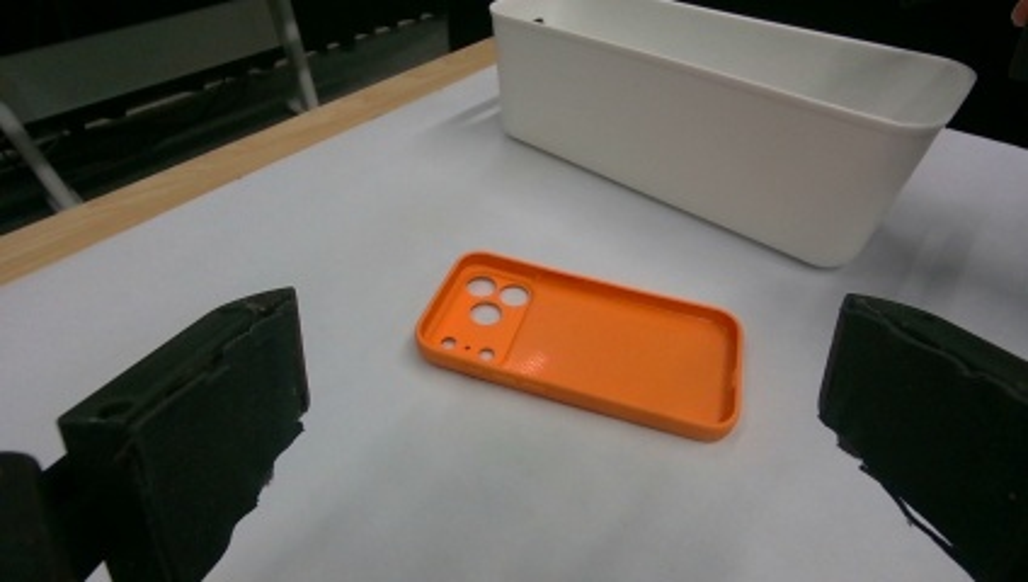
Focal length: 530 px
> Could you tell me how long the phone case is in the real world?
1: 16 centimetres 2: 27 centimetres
1: 16 centimetres
